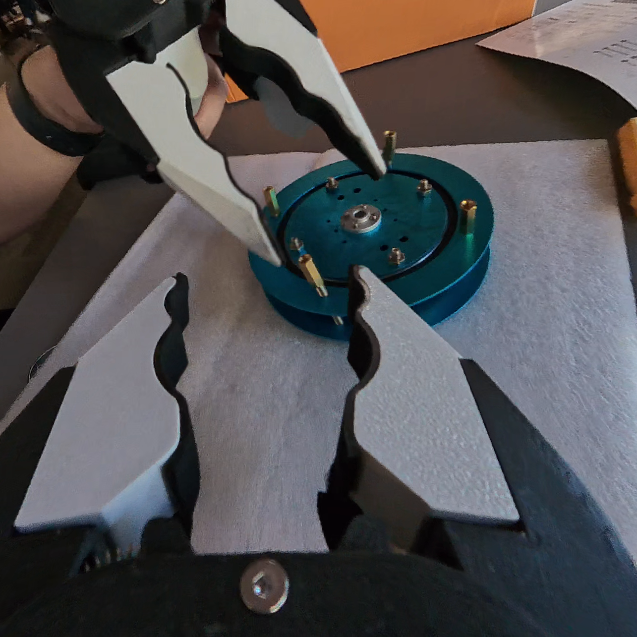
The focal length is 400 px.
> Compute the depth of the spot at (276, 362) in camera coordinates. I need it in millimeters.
192 mm
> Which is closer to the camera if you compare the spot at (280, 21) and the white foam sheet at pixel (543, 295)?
the spot at (280, 21)
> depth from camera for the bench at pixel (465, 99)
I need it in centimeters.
31 cm
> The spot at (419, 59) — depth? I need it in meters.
0.37 m
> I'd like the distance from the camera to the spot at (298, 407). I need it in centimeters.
18 cm
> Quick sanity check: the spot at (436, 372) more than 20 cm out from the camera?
no
